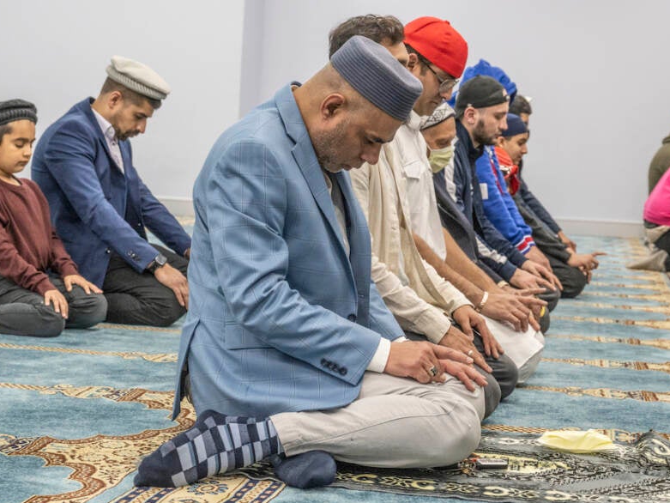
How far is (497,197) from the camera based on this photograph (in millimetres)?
4765

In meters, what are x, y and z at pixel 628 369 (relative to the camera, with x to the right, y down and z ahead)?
(1.11, 0.45, 3.93)

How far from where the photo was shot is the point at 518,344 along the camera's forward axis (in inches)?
132

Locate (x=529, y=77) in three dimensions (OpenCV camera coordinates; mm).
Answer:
(2128, -1899, 11313)

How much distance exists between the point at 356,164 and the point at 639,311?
396 cm

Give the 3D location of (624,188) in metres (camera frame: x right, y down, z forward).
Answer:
(3.16, -0.69, 11.27)

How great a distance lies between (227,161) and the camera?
2067mm

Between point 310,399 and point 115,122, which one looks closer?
point 310,399

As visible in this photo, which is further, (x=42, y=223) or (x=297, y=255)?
(x=42, y=223)

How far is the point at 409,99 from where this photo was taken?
2.05 m

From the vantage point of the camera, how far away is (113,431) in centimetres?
253

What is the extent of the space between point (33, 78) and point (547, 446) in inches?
371

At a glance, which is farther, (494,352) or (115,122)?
(115,122)

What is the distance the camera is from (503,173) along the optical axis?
557 centimetres

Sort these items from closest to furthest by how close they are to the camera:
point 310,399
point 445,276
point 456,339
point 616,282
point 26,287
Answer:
1. point 310,399
2. point 456,339
3. point 445,276
4. point 26,287
5. point 616,282

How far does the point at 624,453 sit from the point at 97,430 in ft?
4.15

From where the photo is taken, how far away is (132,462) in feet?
7.38

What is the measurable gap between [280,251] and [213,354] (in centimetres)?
27

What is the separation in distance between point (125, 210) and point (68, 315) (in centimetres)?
65

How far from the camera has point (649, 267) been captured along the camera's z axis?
8.11 m

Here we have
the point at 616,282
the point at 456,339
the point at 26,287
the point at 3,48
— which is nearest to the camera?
the point at 456,339

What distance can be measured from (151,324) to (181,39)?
6826mm

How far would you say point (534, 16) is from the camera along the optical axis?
11.3 metres
